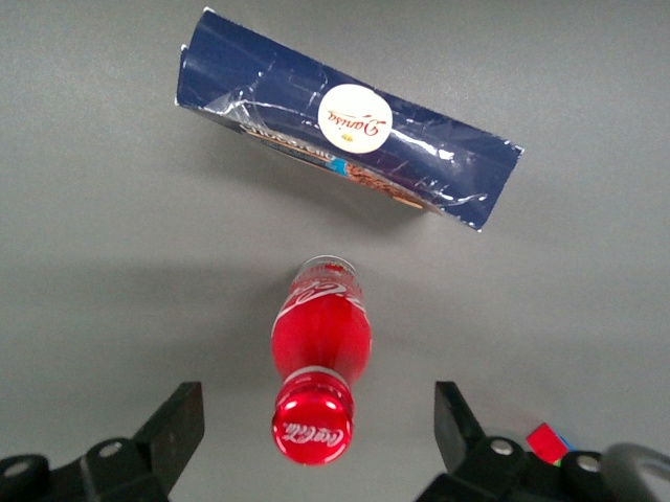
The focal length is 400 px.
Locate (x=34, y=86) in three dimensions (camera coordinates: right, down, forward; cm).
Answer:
(-22.0, -11.9, 28.7)

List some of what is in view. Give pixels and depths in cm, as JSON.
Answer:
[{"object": "coke bottle", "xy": [317, 361], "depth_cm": 16.6}]

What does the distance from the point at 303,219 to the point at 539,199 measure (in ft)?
0.595

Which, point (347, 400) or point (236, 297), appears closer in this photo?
point (347, 400)

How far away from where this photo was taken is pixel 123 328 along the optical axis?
31.9 cm

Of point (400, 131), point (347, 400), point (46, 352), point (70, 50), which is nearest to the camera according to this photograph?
point (347, 400)

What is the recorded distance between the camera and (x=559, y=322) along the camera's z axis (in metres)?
0.324

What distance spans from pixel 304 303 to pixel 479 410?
8.52 inches

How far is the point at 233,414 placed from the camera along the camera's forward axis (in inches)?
13.11

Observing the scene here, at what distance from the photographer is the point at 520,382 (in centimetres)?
33.2

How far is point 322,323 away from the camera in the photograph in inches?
7.40

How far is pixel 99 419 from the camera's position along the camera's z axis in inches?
13.07

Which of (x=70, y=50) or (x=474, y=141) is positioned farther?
(x=70, y=50)

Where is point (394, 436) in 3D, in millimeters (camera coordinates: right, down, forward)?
(46, 157, 339)

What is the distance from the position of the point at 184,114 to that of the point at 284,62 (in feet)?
0.501

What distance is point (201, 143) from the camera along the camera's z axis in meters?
0.296

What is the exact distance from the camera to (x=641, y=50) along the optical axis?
29.0 centimetres

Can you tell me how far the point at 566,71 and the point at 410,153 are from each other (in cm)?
19.8
